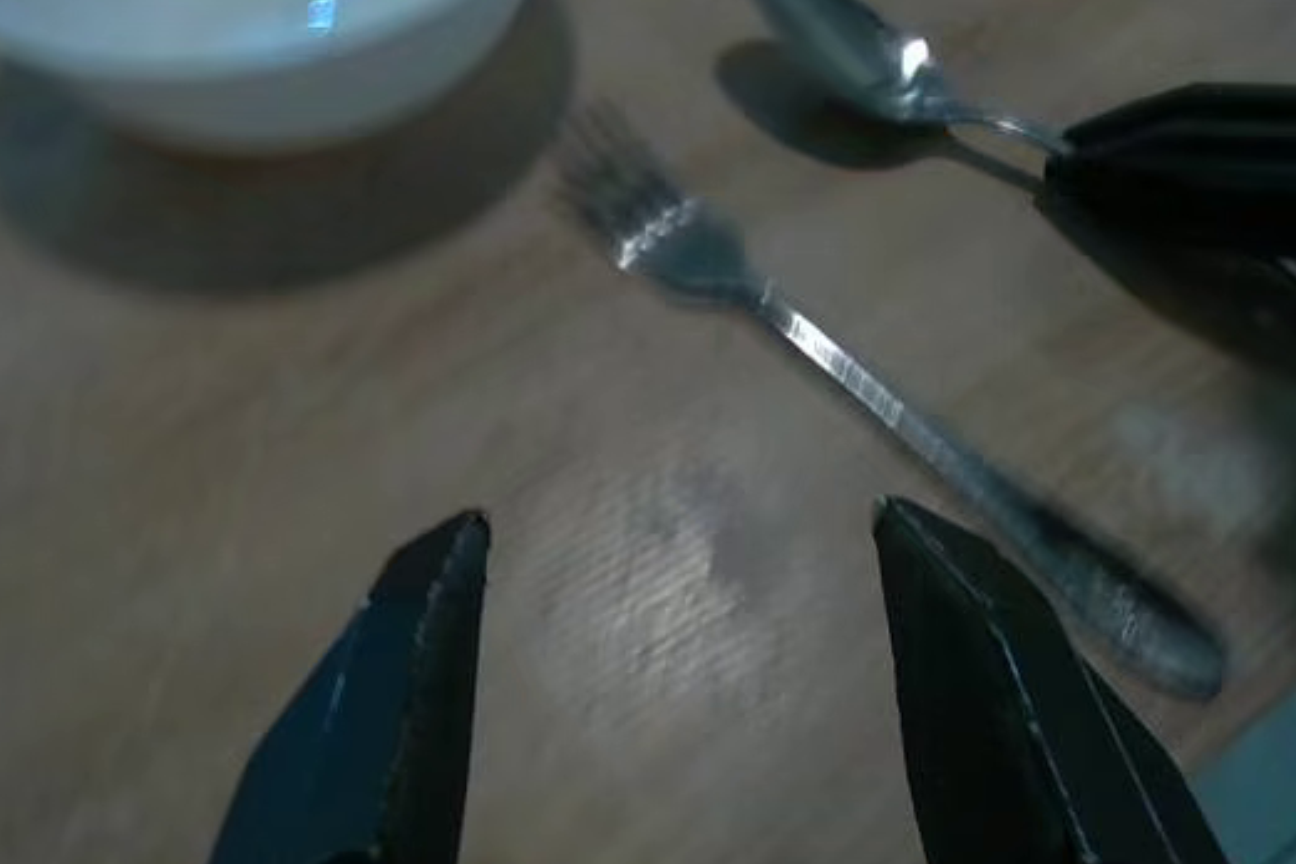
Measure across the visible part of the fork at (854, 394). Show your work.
Real size ≈ 17.9 cm
Edge pixels: (563, 141), (1204, 698)
Apparent size = √((1204 - 563)² + (698 - 141)²) = 849 px
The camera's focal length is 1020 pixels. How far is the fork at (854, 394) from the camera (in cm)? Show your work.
Distance = focal length × real size / apparent size = 1020 × 17.9 / 849 = 21.5 cm
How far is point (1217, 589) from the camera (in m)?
0.192
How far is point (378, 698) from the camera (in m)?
0.074
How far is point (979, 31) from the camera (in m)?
0.270
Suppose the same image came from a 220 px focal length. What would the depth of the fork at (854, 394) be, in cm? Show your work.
Distance = focal length × real size / apparent size = 220 × 17.9 / 849 = 4.6 cm
